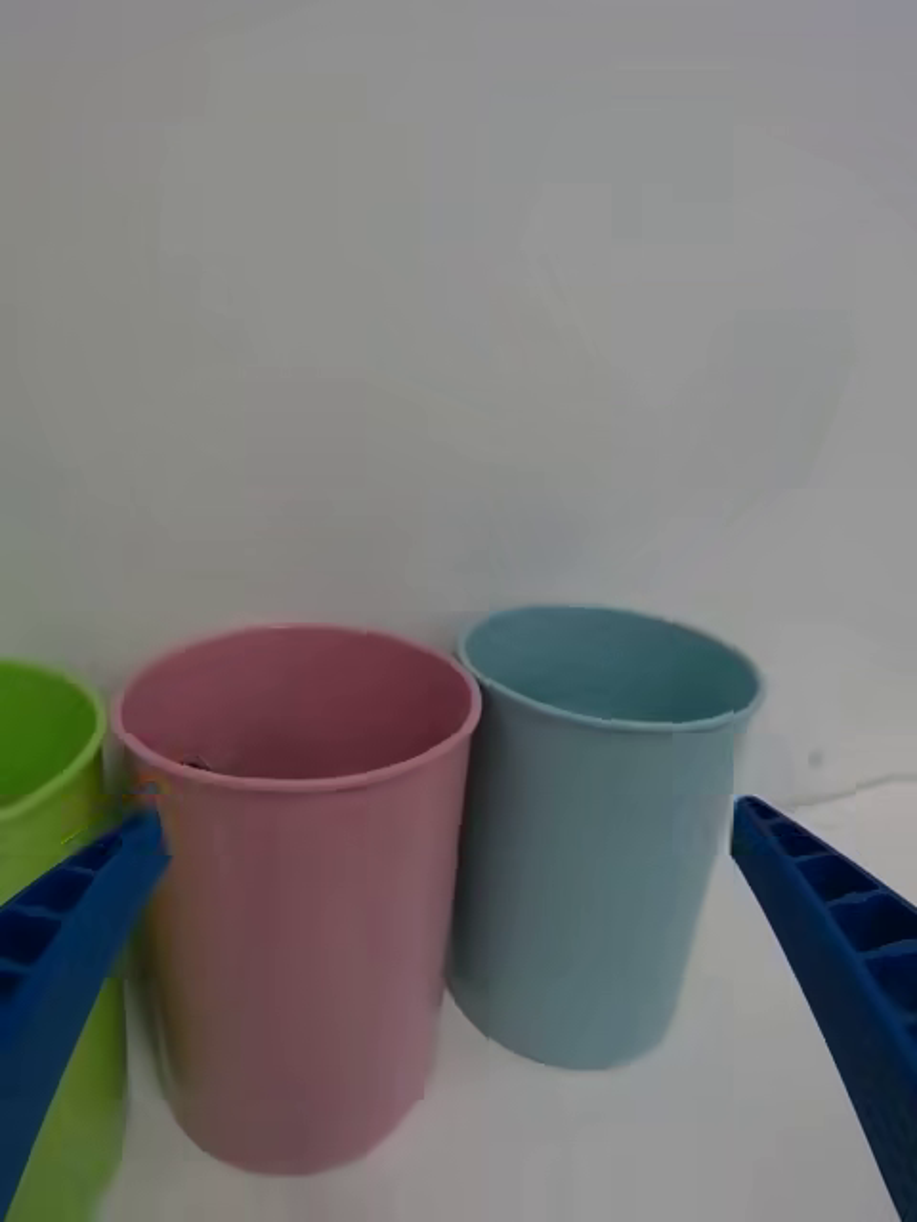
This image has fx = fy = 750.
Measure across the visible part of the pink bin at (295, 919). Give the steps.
Real size: about 26.4 cm
Edges: (237, 1167), (308, 627)
Size in the image = sqrt((308 - 237)^2 + (1167 - 627)^2) = 545 px
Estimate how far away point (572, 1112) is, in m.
0.39
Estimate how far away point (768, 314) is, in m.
0.48
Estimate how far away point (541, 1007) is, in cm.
40.4
